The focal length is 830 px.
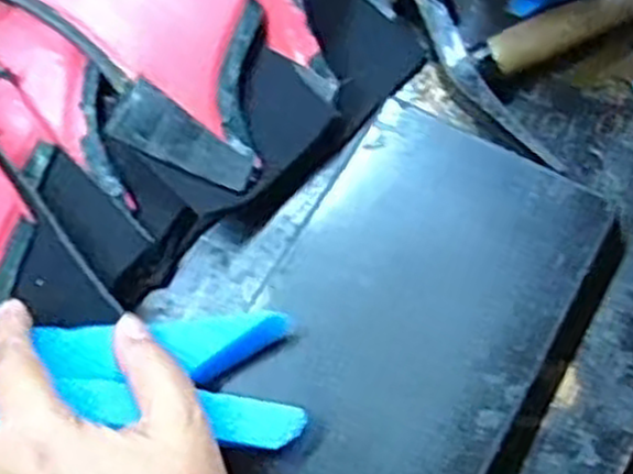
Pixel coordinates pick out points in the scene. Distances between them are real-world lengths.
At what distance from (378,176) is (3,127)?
17.2 centimetres

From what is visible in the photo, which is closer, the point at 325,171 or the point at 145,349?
the point at 145,349

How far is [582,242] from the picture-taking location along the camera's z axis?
377 mm

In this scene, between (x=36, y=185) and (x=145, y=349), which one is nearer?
(x=145, y=349)

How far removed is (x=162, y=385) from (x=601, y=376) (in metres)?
0.193

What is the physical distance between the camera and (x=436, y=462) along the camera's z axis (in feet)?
1.164

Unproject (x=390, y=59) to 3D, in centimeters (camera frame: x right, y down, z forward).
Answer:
(4.1, -9.6, 45.1)

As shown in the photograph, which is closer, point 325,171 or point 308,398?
point 308,398

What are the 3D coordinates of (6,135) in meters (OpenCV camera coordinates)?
(-0.138, -0.047, 0.418)

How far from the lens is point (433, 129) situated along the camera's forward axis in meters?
0.410

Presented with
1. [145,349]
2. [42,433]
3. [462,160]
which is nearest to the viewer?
[42,433]

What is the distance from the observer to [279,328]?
0.371 m

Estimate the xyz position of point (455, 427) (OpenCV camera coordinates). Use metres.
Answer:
(0.060, 0.083, 0.358)

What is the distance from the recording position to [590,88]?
0.432 metres

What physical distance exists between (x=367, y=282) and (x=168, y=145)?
0.371 ft

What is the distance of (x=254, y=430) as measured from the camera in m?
0.357

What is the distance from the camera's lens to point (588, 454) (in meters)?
0.364

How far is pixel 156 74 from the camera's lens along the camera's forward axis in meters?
0.418

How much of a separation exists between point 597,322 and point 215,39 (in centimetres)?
23.3

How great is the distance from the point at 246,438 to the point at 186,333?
55 mm

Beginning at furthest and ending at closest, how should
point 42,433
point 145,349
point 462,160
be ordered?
point 462,160 > point 145,349 > point 42,433

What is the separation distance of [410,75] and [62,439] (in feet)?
0.808

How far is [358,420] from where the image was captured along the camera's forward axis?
36.6cm
